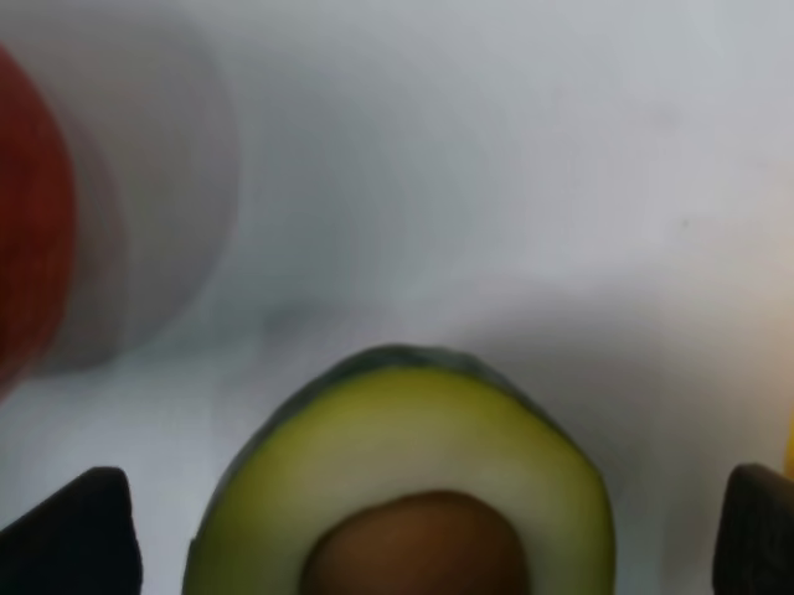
Q: what depth is the avocado @ column 406, row 427 at
Report lengths in centimetres. A rough figure will do.
A: 11
Q: Camera frame question: should the TCP go up or down to point at the avocado @ column 406, row 427?
A: up
